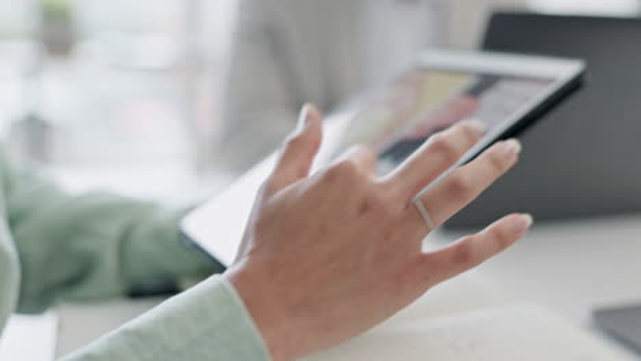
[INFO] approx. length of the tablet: 23.5 centimeters.
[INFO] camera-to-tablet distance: 58.6 centimeters.
